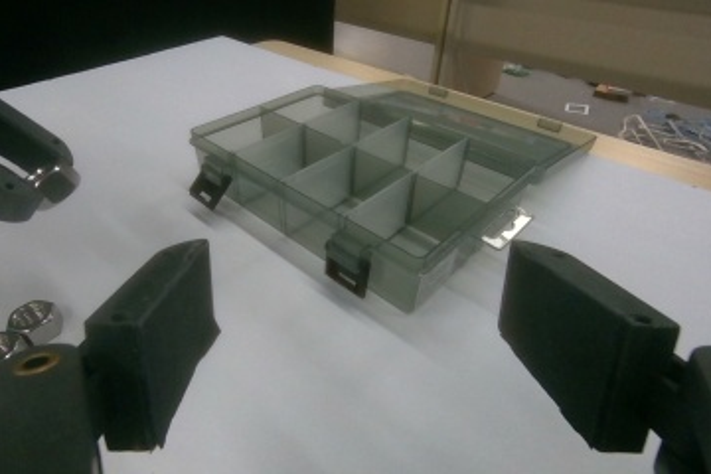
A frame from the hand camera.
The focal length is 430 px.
Verify: width of the shiny steel hex nut at pixel (x=36, y=320) > 10 mm? (Y/N) Y.
Find the distance between the shiny steel hex nut at pixel (x=36, y=320) and the camera. I need it in millimetres. Roughly is fine. 210 mm.
